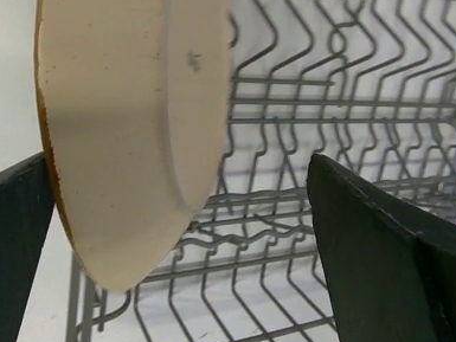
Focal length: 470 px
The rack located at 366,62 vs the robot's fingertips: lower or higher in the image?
Higher.
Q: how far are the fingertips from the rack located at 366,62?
Approximately 28.4 cm.
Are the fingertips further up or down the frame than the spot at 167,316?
Up.
